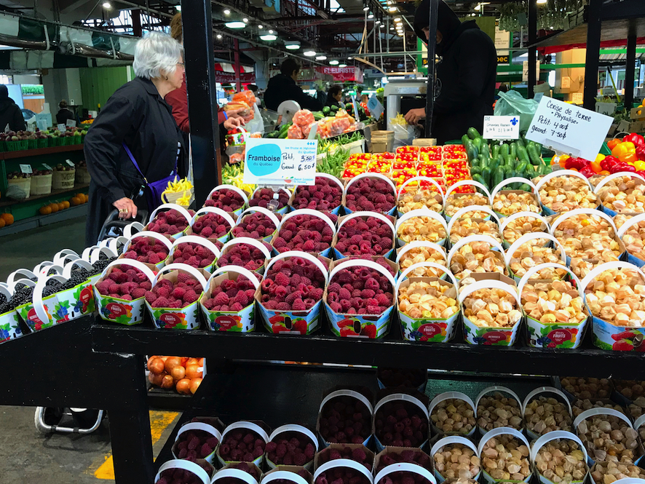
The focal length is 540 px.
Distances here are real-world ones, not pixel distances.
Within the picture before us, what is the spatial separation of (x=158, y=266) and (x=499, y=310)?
3.18 feet

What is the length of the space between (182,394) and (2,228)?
6.04 meters

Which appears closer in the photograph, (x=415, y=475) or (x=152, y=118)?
(x=415, y=475)

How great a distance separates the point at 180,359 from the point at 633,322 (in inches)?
92.2

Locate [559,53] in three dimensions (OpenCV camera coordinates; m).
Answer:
(5.53, -4.41, 12.76)

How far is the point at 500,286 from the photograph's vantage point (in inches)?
53.6

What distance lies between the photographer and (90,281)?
163 cm

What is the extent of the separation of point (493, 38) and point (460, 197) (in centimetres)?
699

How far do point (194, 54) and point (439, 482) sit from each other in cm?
161

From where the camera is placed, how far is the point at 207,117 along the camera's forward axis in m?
2.01

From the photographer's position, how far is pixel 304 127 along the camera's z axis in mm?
4311

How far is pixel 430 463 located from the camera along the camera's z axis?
1.64m

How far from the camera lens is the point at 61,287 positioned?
5.30ft

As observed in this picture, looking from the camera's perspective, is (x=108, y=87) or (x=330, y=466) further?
(x=108, y=87)

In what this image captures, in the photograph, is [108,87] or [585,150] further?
[108,87]

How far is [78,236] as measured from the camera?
752cm

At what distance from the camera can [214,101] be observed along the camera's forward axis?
2.06 meters

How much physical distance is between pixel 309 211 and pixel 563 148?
1161 mm

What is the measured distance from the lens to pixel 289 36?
67.0ft

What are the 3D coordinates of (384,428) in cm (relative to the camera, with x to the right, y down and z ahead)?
(20, 62, 181)

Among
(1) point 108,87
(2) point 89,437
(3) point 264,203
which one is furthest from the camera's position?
(1) point 108,87

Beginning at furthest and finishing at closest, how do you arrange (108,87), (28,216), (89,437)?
1. (108,87)
2. (28,216)
3. (89,437)

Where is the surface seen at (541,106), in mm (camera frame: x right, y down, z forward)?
(899, -557, 2246)
